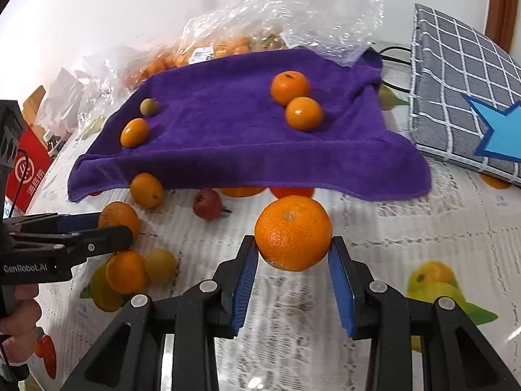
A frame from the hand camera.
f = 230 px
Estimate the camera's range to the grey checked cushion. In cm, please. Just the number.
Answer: 23.5
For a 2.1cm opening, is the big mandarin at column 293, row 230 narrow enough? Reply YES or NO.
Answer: NO
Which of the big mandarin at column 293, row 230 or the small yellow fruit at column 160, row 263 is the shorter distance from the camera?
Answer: big mandarin
